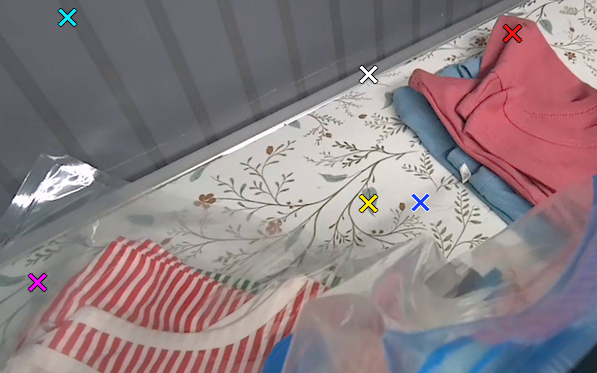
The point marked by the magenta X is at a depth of 0.45 metres.
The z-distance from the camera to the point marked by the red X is 0.46 metres.
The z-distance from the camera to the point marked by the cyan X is 0.42 metres.
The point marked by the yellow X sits 0.44 metres from the camera.
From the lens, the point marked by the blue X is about 0.43 metres away.
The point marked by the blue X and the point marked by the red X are 0.20 metres apart.
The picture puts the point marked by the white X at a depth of 0.56 metres.
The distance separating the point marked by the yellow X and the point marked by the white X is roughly 0.18 metres.
